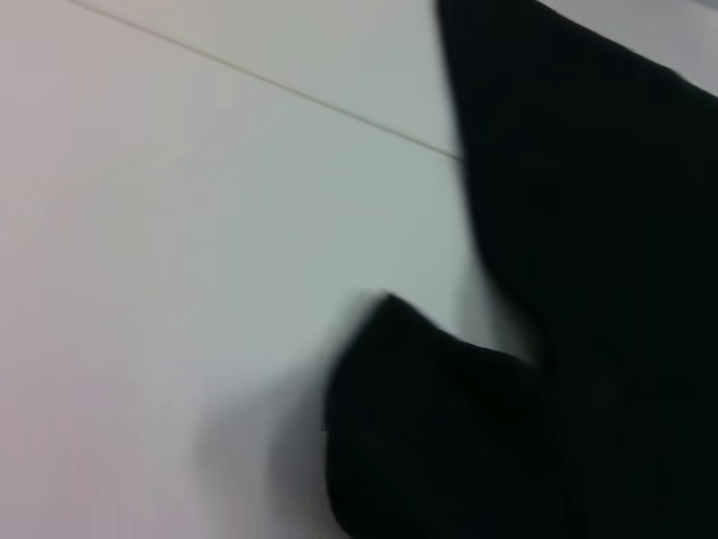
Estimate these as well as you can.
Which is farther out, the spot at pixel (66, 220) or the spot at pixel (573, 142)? spot at pixel (573, 142)
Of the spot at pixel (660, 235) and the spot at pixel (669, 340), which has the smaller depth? spot at pixel (669, 340)
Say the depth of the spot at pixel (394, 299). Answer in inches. 11.6
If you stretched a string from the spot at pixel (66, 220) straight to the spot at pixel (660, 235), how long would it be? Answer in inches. 13.7
